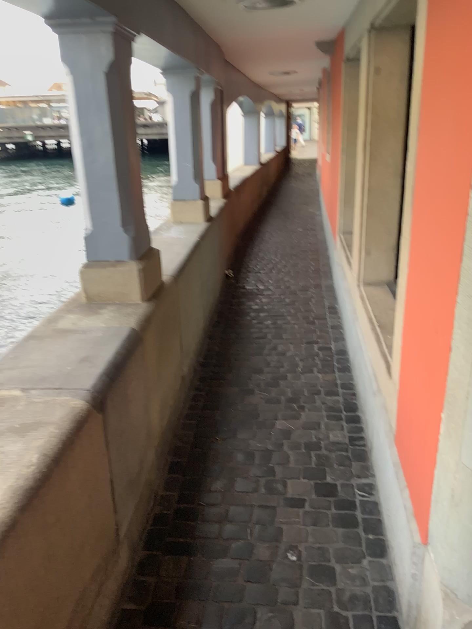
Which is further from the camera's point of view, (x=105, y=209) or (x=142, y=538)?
(x=105, y=209)

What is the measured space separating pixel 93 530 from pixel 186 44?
9.00 feet

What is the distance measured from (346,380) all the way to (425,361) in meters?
1.67

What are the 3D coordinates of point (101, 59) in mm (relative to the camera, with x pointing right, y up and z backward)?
(-520, 965, -2023)

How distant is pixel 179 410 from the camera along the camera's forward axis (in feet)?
9.25

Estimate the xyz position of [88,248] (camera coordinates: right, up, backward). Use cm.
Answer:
(-64, 26, -230)

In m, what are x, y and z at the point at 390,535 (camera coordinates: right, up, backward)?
(0.51, -0.75, -1.72)

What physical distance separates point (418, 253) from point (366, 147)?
163cm

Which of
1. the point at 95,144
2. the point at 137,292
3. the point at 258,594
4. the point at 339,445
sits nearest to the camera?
the point at 258,594

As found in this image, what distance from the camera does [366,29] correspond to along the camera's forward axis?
2.79 m

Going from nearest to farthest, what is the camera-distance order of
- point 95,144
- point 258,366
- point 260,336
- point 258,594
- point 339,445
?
point 258,594, point 95,144, point 339,445, point 258,366, point 260,336

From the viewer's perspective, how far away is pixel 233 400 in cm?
290

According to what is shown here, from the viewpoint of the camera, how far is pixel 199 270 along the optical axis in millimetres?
3709

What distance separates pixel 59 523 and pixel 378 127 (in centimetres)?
248

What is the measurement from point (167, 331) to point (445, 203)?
1.57 m

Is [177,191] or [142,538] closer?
[142,538]

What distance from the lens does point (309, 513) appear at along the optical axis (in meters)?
2.05

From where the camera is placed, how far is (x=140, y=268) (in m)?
2.33

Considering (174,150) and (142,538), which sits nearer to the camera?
(142,538)

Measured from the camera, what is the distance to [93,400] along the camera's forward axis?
1.56m

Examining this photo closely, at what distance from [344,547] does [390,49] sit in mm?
2345

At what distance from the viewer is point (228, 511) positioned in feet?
6.82

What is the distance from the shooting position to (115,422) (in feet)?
5.78
